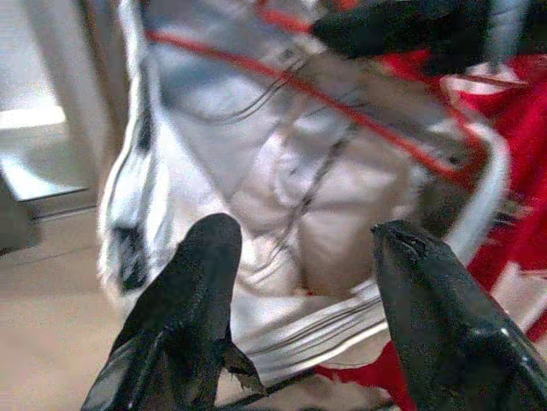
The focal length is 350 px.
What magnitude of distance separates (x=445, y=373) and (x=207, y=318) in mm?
46

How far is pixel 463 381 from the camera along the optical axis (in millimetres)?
61

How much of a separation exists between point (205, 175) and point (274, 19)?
16.7 cm

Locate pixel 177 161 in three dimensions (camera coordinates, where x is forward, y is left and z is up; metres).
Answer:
(0.348, 0.100, 0.045)

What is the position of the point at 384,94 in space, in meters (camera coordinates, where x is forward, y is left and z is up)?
(0.266, -0.082, 0.086)

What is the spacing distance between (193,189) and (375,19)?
0.231m

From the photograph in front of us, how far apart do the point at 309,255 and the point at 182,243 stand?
1.144ft

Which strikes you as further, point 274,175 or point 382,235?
point 274,175

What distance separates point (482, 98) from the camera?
0.385m

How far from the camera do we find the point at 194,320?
6.3cm

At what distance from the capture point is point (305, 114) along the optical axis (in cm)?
30.9

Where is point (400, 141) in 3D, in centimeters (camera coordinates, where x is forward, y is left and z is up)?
(27.8, -9.8, 5.2)

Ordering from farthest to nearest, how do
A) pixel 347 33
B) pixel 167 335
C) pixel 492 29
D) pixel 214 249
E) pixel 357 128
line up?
pixel 357 128 → pixel 347 33 → pixel 492 29 → pixel 214 249 → pixel 167 335

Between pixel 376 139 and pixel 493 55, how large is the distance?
11.9cm

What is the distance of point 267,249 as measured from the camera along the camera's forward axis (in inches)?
16.84

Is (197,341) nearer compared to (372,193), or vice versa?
(197,341)

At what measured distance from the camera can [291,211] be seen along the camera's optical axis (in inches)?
15.12

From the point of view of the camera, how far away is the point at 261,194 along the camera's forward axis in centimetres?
37.7

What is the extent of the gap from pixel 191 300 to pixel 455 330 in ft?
0.156

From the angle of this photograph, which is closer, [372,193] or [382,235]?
[382,235]

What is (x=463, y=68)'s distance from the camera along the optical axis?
7.60 inches

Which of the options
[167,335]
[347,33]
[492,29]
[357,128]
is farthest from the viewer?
[357,128]

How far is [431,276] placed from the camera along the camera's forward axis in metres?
0.070
